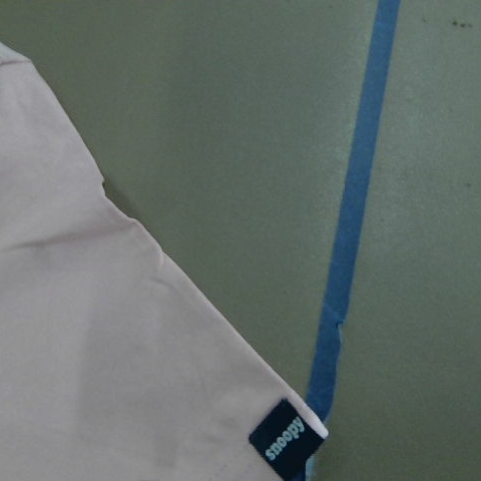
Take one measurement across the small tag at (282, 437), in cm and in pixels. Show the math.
Real size ≈ 2.0 cm
Edge pixels: (265, 420), (305, 460)
Apparent size = √((305 − 265)² + (460 − 420)²) = 57 px
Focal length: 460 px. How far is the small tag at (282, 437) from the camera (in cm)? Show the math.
Depth = focal length × real size / apparent size = 460 × 2.0 / 57 = 16.1 cm
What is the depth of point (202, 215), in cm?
19.7
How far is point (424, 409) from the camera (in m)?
0.172
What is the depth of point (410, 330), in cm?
18.0
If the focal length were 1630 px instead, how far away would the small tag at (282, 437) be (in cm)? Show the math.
Depth = focal length × real size / apparent size = 1630 × 2.0 / 57 = 57.2 cm
